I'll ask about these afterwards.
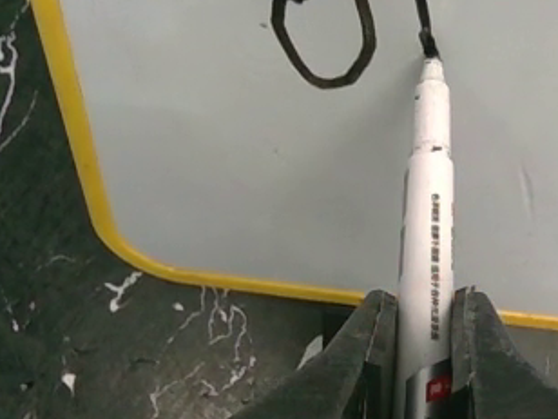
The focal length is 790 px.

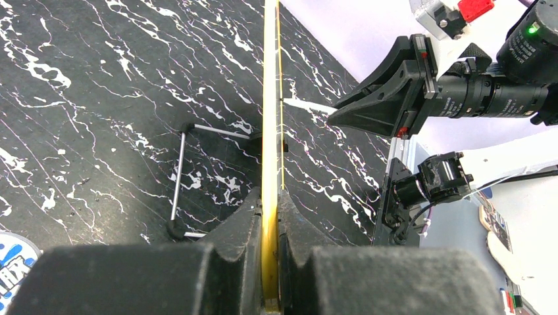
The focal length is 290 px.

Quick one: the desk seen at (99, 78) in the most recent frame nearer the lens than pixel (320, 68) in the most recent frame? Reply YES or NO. YES.
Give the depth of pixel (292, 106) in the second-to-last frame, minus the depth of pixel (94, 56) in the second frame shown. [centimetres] -16.1 cm.
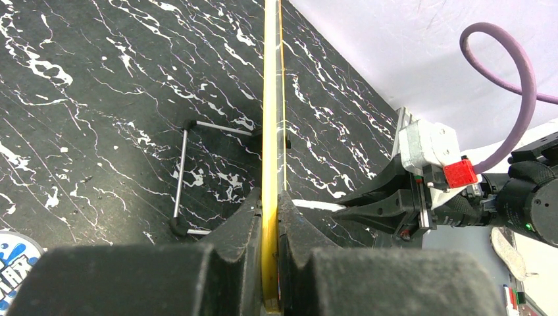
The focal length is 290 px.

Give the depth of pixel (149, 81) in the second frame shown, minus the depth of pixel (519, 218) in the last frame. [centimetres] 15.9 cm.
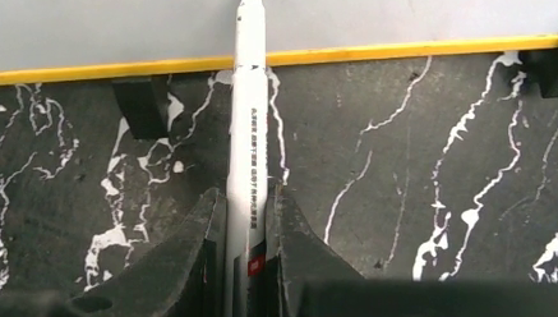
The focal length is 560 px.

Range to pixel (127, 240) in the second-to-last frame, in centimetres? 29.6 cm.
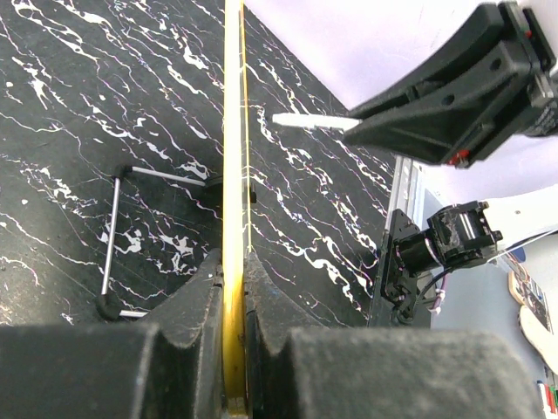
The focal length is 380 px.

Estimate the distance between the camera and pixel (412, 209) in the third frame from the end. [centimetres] 26.7 cm.
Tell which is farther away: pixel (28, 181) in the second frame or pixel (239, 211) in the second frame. Pixel (28, 181) in the second frame.
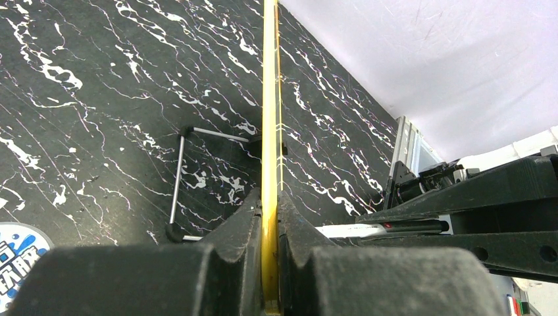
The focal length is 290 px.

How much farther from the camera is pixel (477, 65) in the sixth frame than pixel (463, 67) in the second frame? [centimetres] 37.8 cm.
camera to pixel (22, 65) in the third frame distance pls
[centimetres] 30.5 cm.
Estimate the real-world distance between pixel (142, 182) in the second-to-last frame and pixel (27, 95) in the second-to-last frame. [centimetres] 13.8 cm.
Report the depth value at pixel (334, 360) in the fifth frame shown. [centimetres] 3.2 cm.
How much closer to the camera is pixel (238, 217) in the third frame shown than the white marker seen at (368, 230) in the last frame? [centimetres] 11.5 cm.
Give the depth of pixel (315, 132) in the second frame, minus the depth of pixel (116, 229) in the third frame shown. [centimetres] 26.0 cm.
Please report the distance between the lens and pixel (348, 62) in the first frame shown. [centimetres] 18.4 cm.
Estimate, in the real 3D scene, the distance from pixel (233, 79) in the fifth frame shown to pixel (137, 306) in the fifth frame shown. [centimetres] 25.2 cm.
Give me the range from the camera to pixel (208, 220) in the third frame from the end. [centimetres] 12.1 cm.
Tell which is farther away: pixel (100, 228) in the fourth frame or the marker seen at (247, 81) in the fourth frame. Pixel (100, 228) in the fourth frame.
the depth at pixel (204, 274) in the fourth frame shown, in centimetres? 9.6 cm.
